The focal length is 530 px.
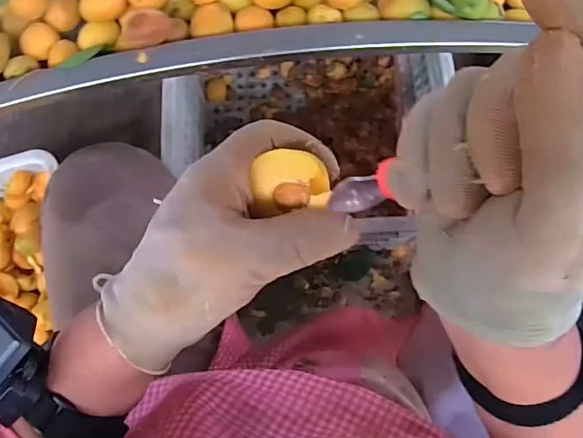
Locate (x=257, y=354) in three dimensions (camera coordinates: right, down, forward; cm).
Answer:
(-3.1, 12.6, 47.8)

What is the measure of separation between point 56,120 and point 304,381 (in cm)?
70.9

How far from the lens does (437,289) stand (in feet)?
0.599

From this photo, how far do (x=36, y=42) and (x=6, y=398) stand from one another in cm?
36.6

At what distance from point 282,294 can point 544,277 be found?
0.703 m

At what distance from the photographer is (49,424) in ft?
0.769

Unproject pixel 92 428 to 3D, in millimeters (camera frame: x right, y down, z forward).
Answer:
(-106, 108, 246)

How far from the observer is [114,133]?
0.814 metres

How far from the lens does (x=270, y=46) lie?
16.86 inches

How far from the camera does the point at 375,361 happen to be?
45.0 cm

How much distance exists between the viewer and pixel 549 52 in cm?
12.4

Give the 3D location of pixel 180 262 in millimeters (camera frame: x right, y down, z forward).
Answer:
(-50, 19, 232)

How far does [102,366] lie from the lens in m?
0.237

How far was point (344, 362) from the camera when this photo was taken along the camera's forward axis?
45.2 cm

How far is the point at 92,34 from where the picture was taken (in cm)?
44.6
